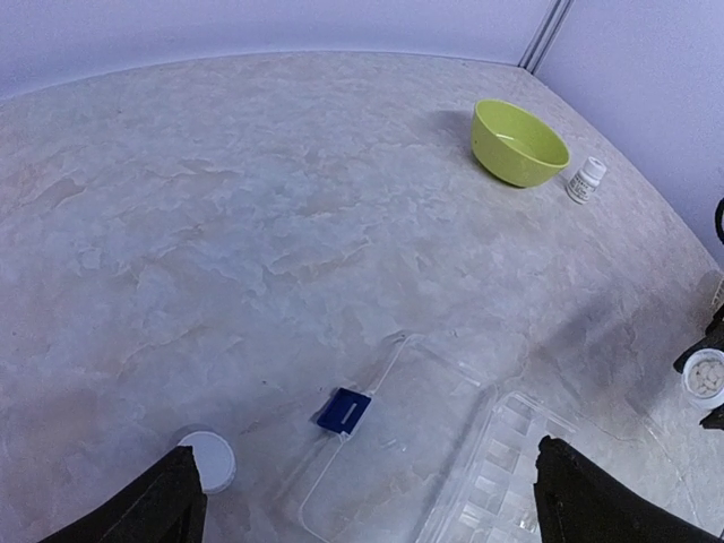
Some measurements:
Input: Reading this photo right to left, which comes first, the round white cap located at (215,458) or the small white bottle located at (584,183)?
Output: The small white bottle
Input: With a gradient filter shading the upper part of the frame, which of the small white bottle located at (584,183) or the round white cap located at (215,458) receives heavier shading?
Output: The small white bottle
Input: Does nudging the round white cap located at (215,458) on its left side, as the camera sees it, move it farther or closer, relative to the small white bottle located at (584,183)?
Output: Closer
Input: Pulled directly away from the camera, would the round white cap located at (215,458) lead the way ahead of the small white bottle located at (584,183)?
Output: No
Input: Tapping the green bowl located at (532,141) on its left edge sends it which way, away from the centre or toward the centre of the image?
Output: Away from the centre
